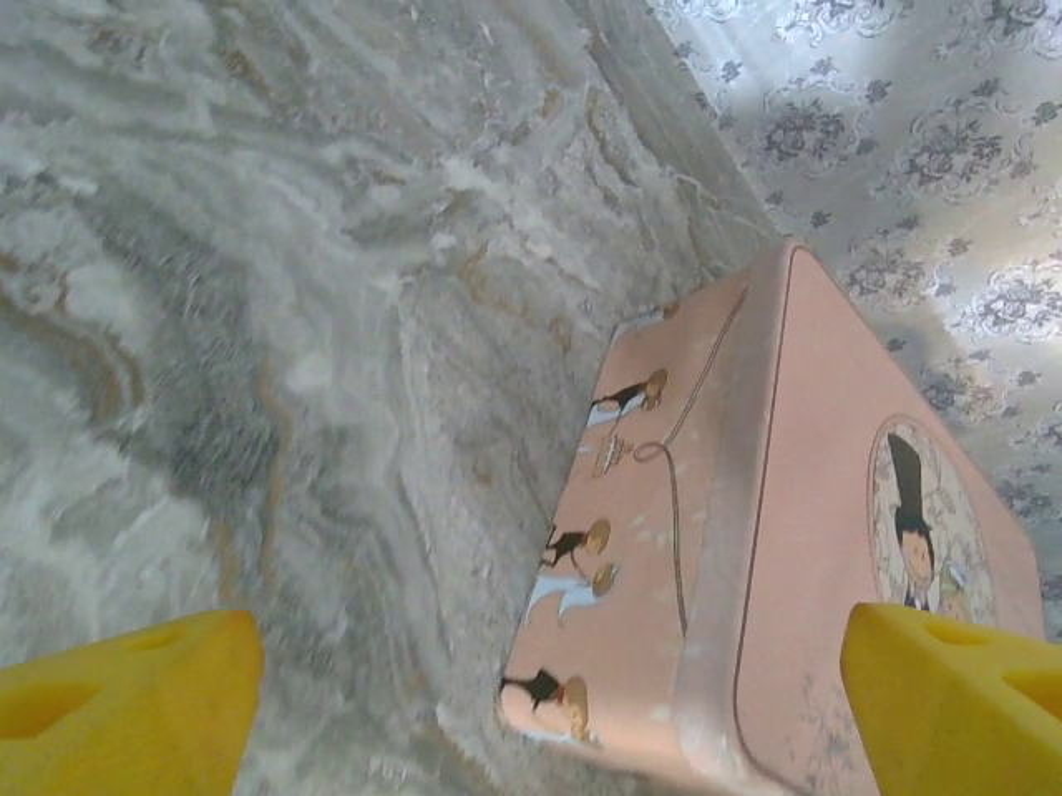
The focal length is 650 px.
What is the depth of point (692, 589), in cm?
16.9
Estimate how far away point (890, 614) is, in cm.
8.2
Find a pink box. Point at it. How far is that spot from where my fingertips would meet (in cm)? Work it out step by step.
Where the fingertips would meet: pixel (540, 639), depth ≈ 9.3 cm
Pink box: pixel (769, 481), depth ≈ 17.7 cm
Forward = object depth - fingertip depth = 17.7 - 9.3 = 8.4 cm
Right of the fingertips ≈ 6.4 cm
Down from the fingertips ≈ -1.2 cm
Total distance = sqrt(forward^2 + right^2 + down^2) = sqrt(8.4^2 + 6.4^2 + (-1.2)^2) = 10.6 cm
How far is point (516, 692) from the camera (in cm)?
19.8
